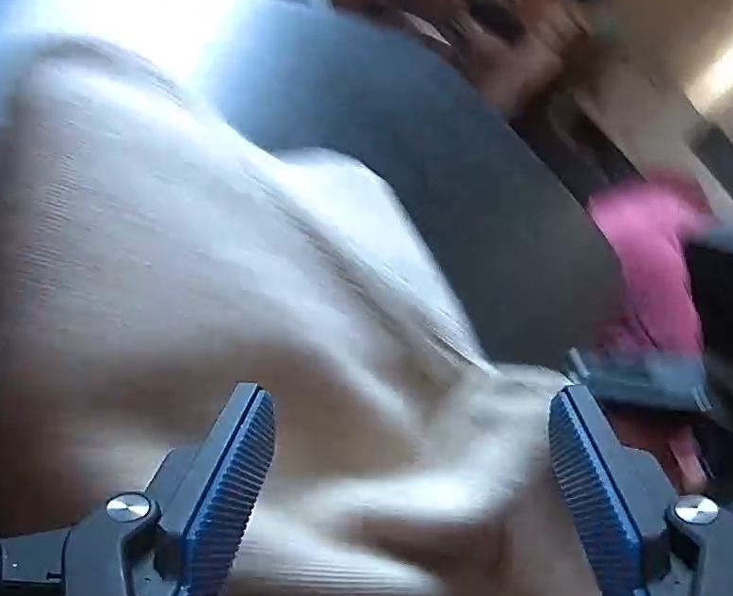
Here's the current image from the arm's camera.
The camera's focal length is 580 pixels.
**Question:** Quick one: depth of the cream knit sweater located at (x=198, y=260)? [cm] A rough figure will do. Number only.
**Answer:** 21

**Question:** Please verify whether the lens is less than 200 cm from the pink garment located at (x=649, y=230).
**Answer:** Yes

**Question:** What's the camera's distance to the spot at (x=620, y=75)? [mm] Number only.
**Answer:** 2626

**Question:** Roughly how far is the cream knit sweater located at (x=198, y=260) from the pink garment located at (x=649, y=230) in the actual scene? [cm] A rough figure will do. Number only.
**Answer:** 119

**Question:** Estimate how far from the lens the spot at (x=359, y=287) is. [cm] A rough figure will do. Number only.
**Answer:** 26

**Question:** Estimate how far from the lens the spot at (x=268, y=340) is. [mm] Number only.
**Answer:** 210

